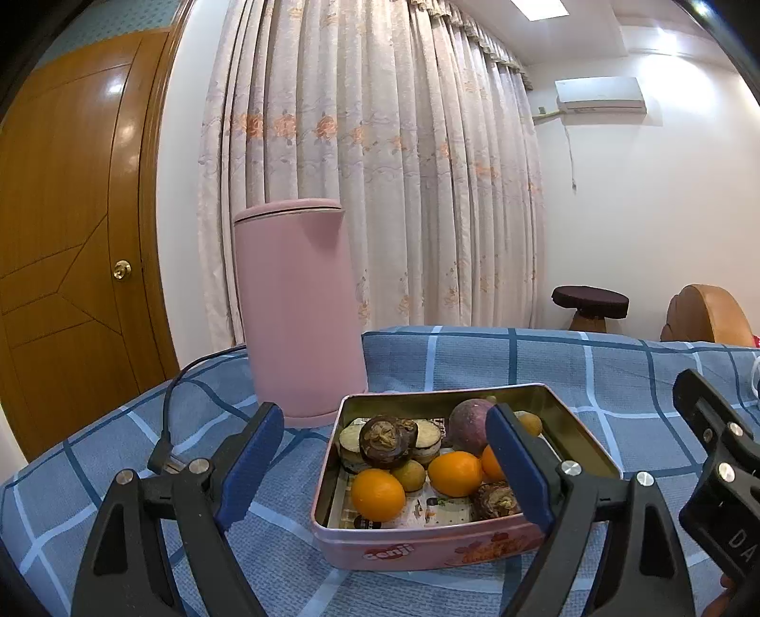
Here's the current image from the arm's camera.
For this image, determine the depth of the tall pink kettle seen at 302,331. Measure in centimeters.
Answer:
26.8 centimeters
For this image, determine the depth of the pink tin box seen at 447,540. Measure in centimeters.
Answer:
12.1 centimeters
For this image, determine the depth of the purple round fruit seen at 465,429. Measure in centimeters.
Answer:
21.8 centimeters
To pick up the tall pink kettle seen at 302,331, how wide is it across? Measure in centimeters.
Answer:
12.2 centimeters
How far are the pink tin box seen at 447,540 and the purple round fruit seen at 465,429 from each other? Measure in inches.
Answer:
4.2 inches
